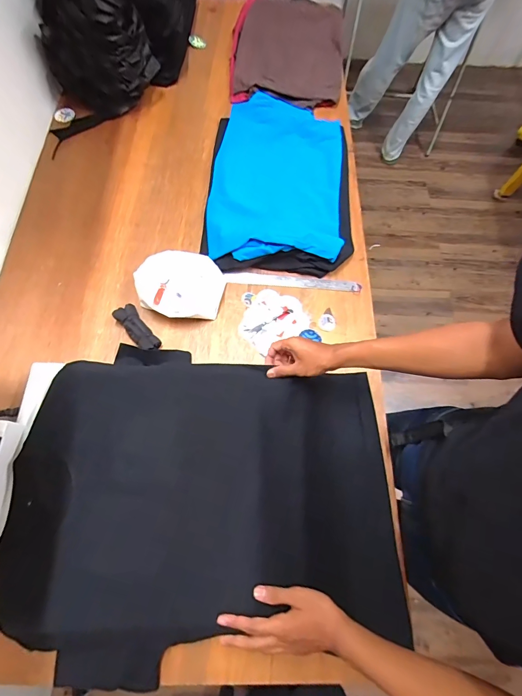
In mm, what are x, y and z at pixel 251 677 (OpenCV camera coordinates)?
(-16, 542, 557)

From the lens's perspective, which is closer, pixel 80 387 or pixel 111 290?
pixel 80 387

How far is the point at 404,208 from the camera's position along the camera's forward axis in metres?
1.972

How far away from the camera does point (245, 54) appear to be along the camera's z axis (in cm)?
109.9

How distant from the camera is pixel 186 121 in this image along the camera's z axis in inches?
40.17

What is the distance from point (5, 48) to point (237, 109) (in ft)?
1.886

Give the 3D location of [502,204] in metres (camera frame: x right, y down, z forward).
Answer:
(1.483, -0.881, 2.080)

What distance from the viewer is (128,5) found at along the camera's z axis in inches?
32.55

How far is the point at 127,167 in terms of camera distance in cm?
93.0

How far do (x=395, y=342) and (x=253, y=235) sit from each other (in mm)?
419

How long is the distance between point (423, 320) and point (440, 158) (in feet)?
4.047

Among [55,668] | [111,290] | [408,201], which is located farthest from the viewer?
[408,201]

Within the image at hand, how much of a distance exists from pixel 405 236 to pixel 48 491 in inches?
78.26

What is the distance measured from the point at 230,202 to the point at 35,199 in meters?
0.527

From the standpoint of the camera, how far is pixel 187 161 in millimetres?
955

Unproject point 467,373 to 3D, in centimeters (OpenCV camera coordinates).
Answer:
(29.0, 3.5, 47.6)

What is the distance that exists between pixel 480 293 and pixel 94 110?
1.891 metres

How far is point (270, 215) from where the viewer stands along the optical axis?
847 mm

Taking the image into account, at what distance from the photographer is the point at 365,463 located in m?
0.627

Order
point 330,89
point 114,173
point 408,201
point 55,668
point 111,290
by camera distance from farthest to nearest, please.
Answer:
point 408,201 > point 330,89 > point 114,173 > point 111,290 > point 55,668

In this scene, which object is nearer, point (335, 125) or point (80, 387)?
point (80, 387)

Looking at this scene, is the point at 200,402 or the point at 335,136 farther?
the point at 335,136

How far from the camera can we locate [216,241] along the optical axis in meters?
0.830
